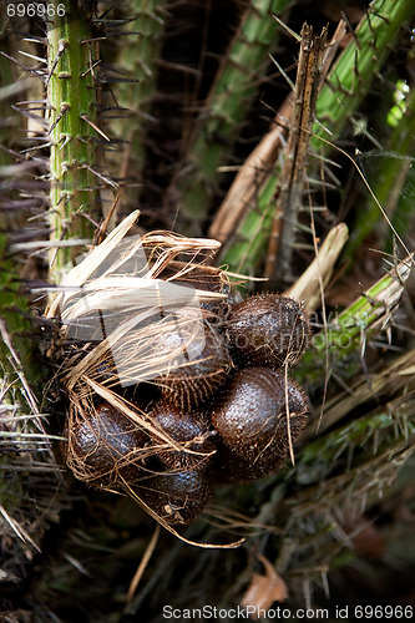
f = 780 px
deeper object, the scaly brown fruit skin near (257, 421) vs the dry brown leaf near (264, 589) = the dry brown leaf
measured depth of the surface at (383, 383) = 56.0 centimetres
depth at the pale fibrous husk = 45.4 centimetres
